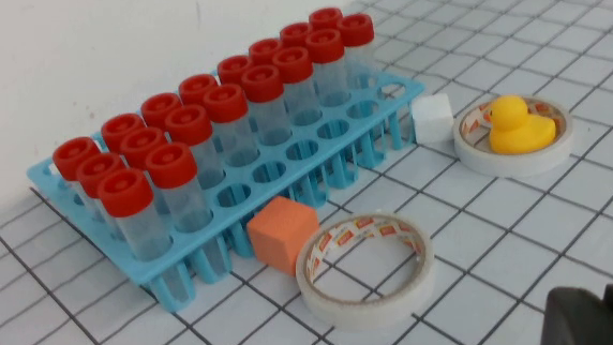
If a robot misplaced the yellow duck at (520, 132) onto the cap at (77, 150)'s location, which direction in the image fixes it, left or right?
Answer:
right
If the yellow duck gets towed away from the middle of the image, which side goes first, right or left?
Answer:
right
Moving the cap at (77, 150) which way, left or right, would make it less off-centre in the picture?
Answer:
right
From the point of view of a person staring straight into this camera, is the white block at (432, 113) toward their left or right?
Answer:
left
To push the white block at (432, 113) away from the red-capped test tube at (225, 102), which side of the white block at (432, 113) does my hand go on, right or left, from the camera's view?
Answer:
left
